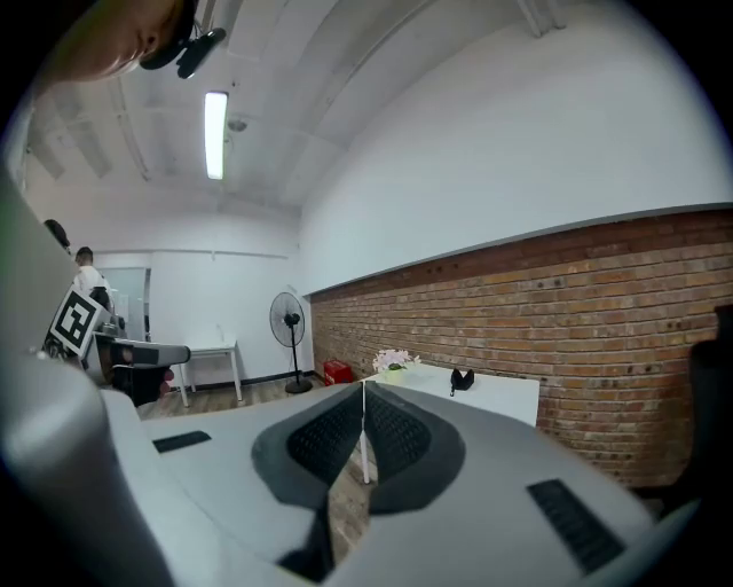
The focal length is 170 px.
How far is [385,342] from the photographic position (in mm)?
1476

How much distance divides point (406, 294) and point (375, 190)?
93.3 cm

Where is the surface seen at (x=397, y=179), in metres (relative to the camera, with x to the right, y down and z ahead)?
(0.254, -0.888, 1.159)

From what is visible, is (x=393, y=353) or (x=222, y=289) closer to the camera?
(x=393, y=353)

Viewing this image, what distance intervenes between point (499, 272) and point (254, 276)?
10.160 ft

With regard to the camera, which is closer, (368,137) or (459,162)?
(459,162)

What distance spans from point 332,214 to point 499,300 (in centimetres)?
194.8

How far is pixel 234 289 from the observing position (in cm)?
236.4

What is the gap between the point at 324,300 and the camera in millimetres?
2474

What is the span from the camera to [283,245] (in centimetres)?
289.2

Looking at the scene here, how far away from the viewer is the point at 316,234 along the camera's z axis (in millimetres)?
2396

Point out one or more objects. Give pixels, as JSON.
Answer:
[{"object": "glasses case", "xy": [463, 377]}]

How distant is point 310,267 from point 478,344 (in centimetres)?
234.1

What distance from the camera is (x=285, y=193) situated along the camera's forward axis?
2605mm

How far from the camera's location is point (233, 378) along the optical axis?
7.013 feet

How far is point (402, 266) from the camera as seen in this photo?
3.918 ft

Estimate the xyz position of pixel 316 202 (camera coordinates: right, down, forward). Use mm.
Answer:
(-747, -1468, 2465)

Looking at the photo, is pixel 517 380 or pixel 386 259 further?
pixel 386 259
